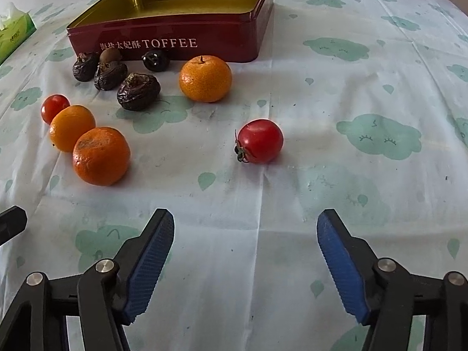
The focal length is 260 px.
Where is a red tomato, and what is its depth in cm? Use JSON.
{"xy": [259, 140], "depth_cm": 15.6}
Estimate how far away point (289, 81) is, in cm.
22.2
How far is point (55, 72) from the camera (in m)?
0.269
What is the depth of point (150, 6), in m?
0.362
